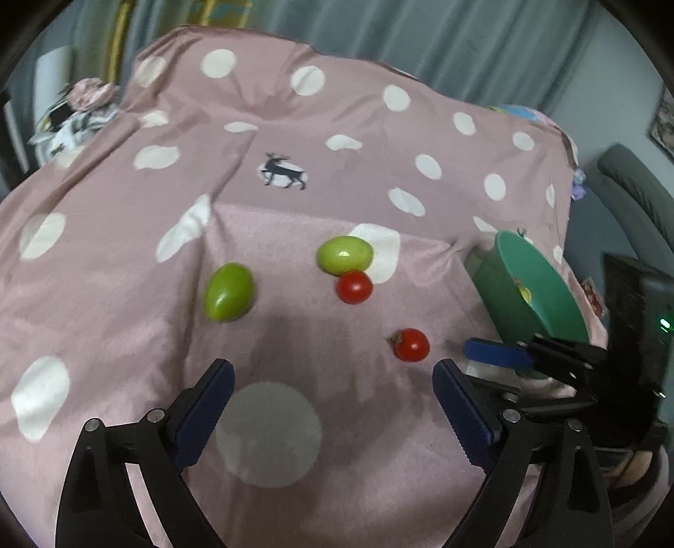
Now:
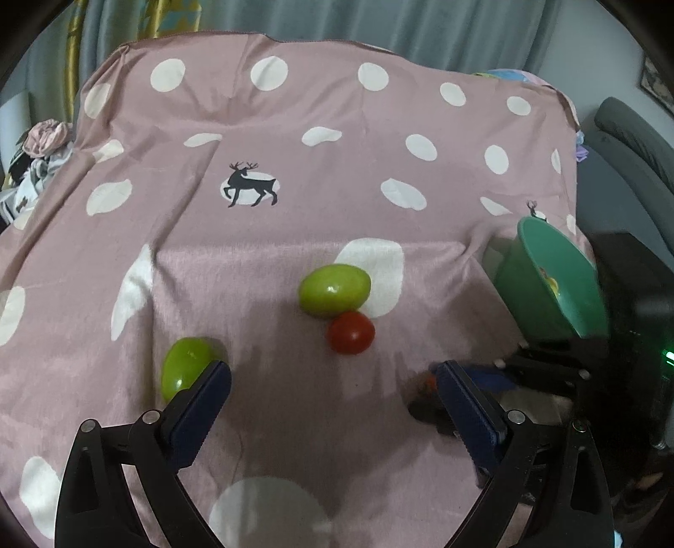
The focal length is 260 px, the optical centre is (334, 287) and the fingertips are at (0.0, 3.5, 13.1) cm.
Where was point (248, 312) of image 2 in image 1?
[278, 260]
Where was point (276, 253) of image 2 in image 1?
[307, 221]
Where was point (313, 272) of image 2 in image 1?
[332, 239]
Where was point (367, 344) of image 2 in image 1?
[366, 298]
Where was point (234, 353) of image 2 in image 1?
[262, 286]
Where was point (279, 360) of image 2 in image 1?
[297, 298]
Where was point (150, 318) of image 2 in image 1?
[201, 248]
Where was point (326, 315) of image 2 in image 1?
[337, 272]
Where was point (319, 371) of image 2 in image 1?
[327, 311]
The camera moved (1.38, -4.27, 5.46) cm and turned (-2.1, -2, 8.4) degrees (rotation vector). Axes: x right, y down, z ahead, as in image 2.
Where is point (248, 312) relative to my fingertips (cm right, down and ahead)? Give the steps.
In image 1: (278, 260)
Lens distortion: small
Corrected for the turn = (278, 260) rotated by (2.1, 2, -8.4) degrees = (283, 258)
Disparity in y = 258 - 312 = -54 px
Pixels from centre = 258 - 287 = -29 px
Depth = (focal length * move down - pixels from centre * move ahead) / disparity = (260 * (-4.27) - (-29) * 5.46) / (-54) = (-1110.2 - (-158.34)) / (-54) = -951.86 / (-54) = 17.6 cm
Right of the camera ~ -6.1 cm
Down from the camera ~ 1.8 cm
From the fingertips = (right, down, depth) - fingertips = (-6.1, 1.8, 17.6) - (0.0, 3.5, 13.1) = (-6.1, -1.7, 4.5) cm
Between the fingers? no
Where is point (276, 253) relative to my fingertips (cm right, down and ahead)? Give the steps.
In image 1: (307, 221)
Lens distortion: small
Corrected for the turn = (307, 221) rotated by (2.1, 2, -8.4) degrees = (306, 215)
Disparity in y = 215 - 253 = -38 px
Pixels from centre = 215 - 287 = -72 px
Depth = (focal length * move down - pixels from centre * move ahead) / disparity = (260 * (-4.27) - (-72) * 5.46) / (-38) = (-1110.2 - (-393.12)) / (-38) = -717.08 / (-38) = 18.9 cm
Right of the camera = (x - centre x) * depth / focal length = (276 - 334) * 18.9 / 260 = -4.2 cm
Down from the camera = (y - centre y) * depth / focal length = (253 - 287) * 18.9 / 260 = -2.5 cm
From the fingertips = (right, down, depth) - fingertips = (-4.2, -2.5, 18.9) - (0.0, 3.5, 13.1) = (-4.2, -6.0, 5.8) cm
Between the fingers? no
